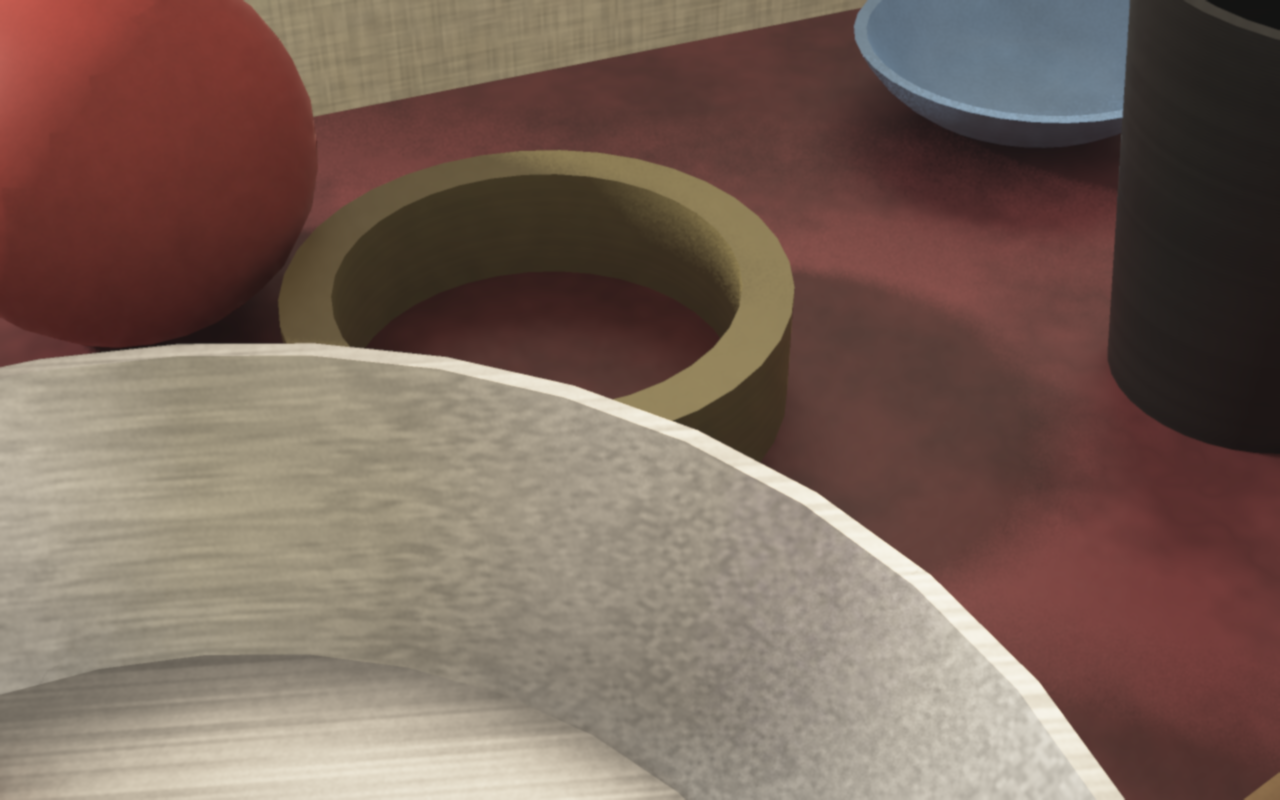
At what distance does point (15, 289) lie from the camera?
29.0 cm

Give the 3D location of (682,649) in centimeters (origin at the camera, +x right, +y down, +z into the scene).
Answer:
(0.6, 3.6, 23.2)

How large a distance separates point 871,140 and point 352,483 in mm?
186

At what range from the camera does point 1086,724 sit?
0.816ft

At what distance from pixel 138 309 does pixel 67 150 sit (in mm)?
33

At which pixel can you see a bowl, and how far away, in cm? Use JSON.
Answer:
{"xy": [1003, 65], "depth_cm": 40.8}

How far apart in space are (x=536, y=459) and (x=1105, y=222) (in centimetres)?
17.4

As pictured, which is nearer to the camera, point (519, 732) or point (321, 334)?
point (519, 732)

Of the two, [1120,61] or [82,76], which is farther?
[1120,61]

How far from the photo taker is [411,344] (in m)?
0.325

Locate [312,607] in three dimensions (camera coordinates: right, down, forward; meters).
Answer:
(-0.051, 0.033, 0.253)

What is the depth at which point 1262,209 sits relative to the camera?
0.262 m

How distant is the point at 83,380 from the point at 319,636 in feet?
0.175

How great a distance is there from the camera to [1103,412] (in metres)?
0.307

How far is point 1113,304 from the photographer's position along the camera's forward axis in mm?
309

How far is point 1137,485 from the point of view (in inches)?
11.46

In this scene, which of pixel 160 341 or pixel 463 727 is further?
pixel 160 341

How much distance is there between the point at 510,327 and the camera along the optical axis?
32.9cm
